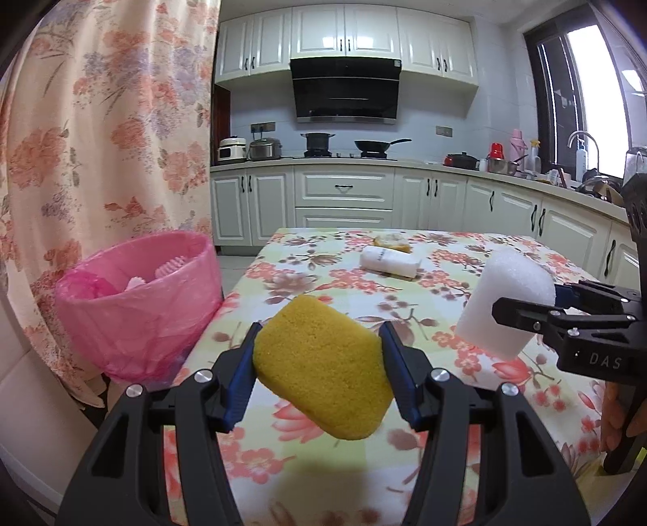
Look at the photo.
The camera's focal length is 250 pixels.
How far into the scene is the spot at pixel (235, 99), counting from the camera? Give it in millimetres. A rough figure will do. -> 2006 mm.
Judging by depth only, is the spot at pixel (160, 303) nearer to the viewer than the spot at pixel (437, 405)? (Y/N) -> N.
So how far is the spot at pixel (351, 375) from the spot at pixel (160, 303)? Give it in millimetres. A rough figure will do. -> 197 mm.
Looking at this photo, is the spot at pixel (185, 148) or the spot at pixel (351, 375) farther from where the picture was taken? -> The spot at pixel (185, 148).
The spot at pixel (420, 155) or the spot at pixel (301, 450), farther from camera? -> The spot at pixel (420, 155).
Roughly how far is the spot at pixel (437, 405) from the spot at pixel (185, 148) in the actual scene? Give it in millimetres. A rough figure will do. -> 724 mm.
